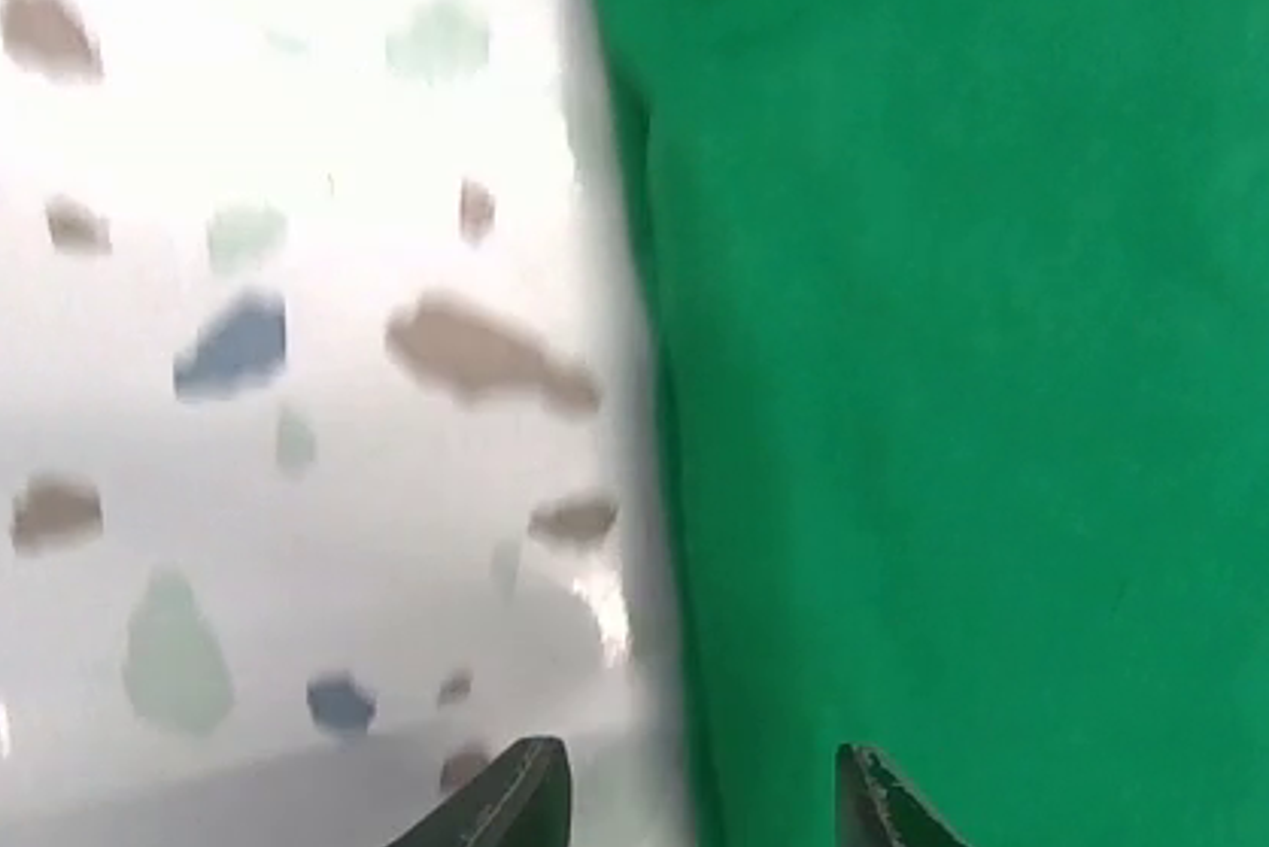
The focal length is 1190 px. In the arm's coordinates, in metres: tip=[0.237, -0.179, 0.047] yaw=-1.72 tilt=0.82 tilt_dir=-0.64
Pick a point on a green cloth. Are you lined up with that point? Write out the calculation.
Green cloth: at (1097, 186)
Going straight down, the gripper lands at: (595, 696)
Error right in the image ≈ 0.086 m
Error up in the image ≈ 0.082 m
Image right, in the arm's axes = (cos(yaw), sin(yaw)) = (cos(-1.72), sin(-1.72)) = (-0.149, -0.989)
Image up, in the arm's axes = (-sin(yaw), cos(yaw)) = (0.989, -0.149)
Move = error right × image right + error up × image up = 0.086 × (-0.149, -0.989) + 0.082 × (0.989, -0.149) = (0.068, -0.097) m
New position = tip + move = (0.237, -0.179) + (0.068, -0.097) = (0.305, -0.276) m
Length of the move = √(0.068² + (-0.097)²) = 0.118 m
Lined up (within 0.02 m)? 0.118 ≥ 0.02, so no
